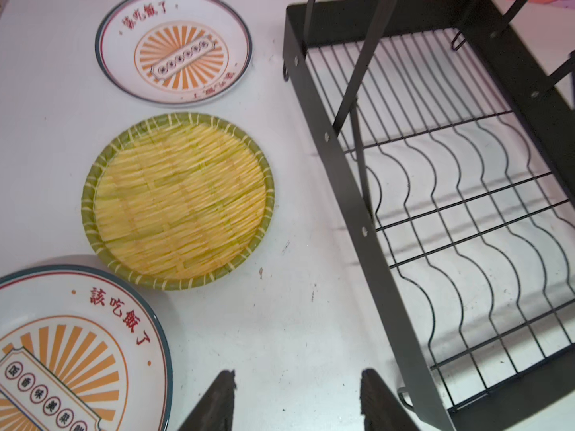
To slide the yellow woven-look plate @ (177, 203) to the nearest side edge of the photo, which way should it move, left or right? left
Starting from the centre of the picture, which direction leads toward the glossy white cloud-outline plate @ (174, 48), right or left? left
